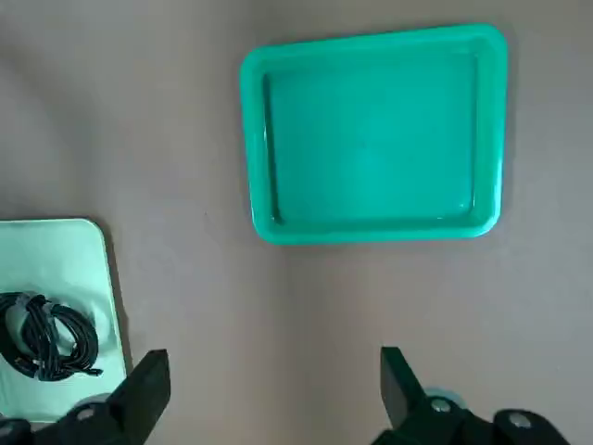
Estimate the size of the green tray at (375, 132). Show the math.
Real size: about 33.9 cm
Edge pixels: (245, 146), (503, 128)
Apparent size = sqrt((503 - 245)^2 + (146 - 128)^2) = 259 px
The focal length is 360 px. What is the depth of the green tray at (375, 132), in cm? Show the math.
Depth = focal length * real size / apparent size = 360 * 33.9 / 259 = 47.1 cm
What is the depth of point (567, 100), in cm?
45.5
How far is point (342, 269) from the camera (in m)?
0.539
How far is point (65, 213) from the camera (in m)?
0.581
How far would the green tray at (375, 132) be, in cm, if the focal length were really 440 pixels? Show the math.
Depth = focal length * real size / apparent size = 440 * 33.9 / 259 = 57.6 cm
